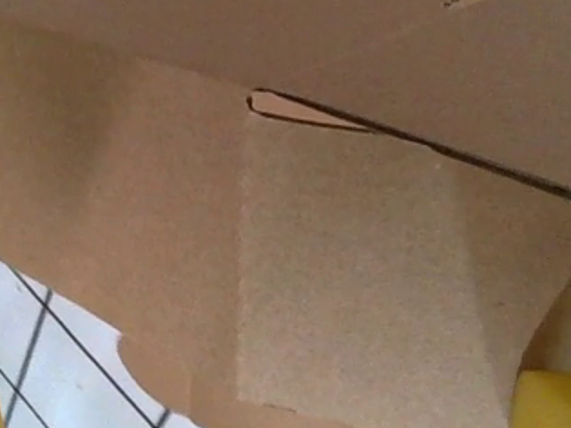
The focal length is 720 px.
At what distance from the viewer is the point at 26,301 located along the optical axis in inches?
17.45

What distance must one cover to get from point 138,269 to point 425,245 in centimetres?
5.2

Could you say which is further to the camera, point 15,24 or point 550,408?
point 15,24

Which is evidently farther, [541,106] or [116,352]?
[116,352]

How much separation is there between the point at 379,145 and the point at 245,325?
0.039m

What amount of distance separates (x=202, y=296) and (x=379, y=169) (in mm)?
39

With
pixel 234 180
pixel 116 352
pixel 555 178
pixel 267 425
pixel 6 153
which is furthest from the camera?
pixel 116 352

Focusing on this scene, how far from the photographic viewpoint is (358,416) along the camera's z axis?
110 mm

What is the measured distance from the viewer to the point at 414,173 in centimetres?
8.8

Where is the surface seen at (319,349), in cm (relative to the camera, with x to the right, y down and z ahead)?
(0.5, 1.9, 10.7)

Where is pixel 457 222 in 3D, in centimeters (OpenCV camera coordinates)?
(2.0, 0.1, 8.8)

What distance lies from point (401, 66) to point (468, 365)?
0.044 metres

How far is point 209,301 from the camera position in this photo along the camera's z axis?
0.114 m

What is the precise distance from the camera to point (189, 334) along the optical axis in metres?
0.119

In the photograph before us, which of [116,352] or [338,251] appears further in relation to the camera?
[116,352]

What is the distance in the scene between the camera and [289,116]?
0.308 feet

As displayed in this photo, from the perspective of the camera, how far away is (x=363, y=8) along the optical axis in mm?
138

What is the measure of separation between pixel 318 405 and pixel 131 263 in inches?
1.51

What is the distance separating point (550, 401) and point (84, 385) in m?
0.393

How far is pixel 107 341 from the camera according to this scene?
1.330 feet

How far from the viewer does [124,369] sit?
15.97 inches

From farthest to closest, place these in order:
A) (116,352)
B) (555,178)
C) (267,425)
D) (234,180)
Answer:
(116,352), (267,425), (234,180), (555,178)

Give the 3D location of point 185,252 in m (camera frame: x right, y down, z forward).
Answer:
(-0.016, 0.006, 0.113)
